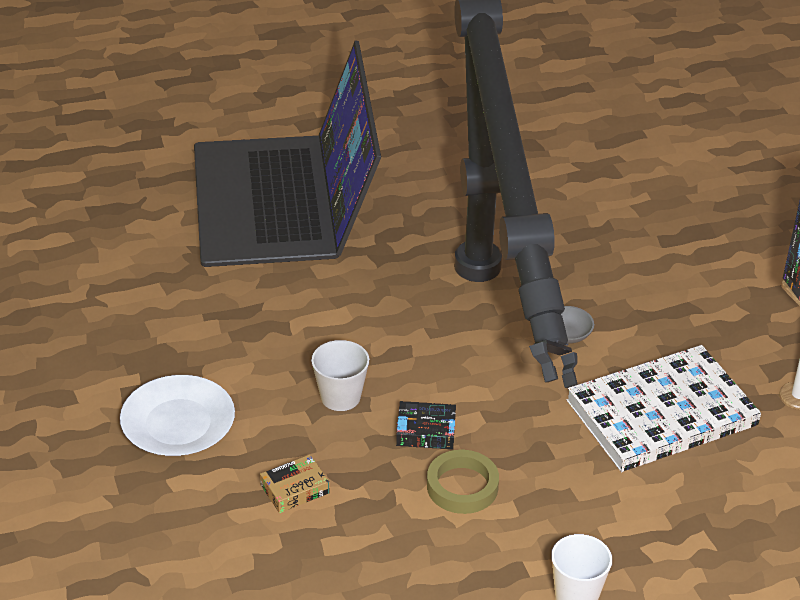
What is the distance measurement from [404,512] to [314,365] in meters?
0.27

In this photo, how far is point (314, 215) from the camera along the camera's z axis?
2957 millimetres

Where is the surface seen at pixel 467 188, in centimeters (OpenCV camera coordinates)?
(10.8, -17.8, 272.3)

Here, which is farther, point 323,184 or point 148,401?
point 323,184

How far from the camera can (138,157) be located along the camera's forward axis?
10.153 feet

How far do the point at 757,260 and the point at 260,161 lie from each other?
0.89 m

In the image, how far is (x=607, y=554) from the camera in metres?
2.30

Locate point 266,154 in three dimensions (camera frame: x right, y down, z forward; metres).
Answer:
(-0.241, -0.263, 3.087)

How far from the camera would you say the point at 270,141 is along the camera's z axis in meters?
3.12

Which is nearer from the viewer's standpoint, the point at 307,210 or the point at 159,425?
the point at 159,425

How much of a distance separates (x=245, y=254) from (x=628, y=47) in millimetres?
986

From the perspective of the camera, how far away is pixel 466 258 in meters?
2.84

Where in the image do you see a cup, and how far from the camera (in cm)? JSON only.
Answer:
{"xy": [580, 567], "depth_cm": 235.0}

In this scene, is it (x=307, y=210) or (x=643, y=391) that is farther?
(x=307, y=210)

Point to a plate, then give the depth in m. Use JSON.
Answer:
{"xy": [177, 415], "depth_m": 2.596}

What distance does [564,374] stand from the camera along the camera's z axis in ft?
7.72

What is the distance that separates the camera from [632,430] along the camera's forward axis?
2.56 m

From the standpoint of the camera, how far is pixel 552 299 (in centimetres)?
232.5

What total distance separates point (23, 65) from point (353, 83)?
0.74m
